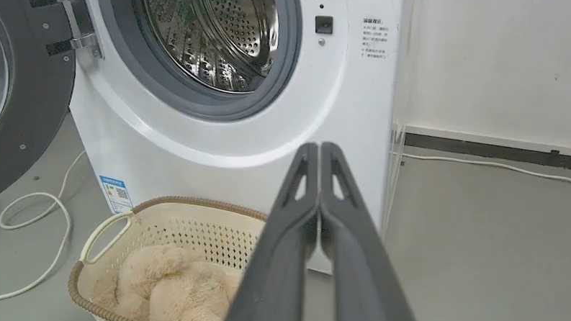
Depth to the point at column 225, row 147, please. Around 61.5 cm.
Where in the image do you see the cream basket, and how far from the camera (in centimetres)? column 168, row 280, 58.2 cm
